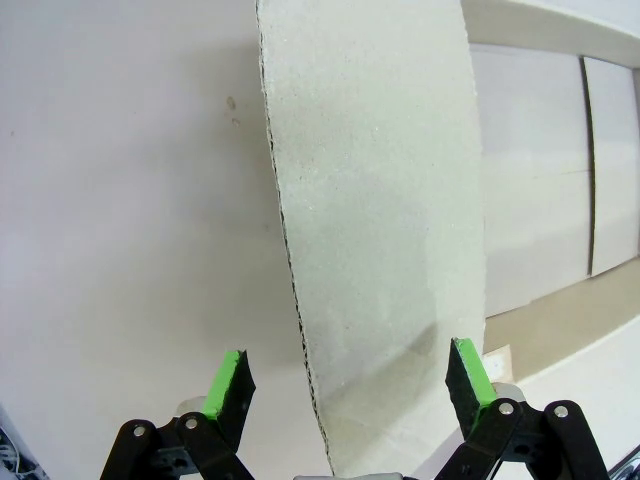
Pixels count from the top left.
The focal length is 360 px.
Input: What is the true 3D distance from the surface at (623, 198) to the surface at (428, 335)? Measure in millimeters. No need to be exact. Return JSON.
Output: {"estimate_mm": 356}
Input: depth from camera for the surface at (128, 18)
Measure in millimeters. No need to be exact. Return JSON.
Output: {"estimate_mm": 211}
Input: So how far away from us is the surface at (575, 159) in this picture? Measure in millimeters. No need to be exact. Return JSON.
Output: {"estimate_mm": 299}
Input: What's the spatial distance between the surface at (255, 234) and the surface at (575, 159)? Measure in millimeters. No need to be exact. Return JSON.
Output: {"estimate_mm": 319}
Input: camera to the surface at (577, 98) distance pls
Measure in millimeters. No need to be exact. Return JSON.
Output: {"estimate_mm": 285}
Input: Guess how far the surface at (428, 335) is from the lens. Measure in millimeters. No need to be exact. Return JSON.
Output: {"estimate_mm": 168}
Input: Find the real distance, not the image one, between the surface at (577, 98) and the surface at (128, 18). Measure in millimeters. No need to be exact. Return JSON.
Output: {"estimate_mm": 418}
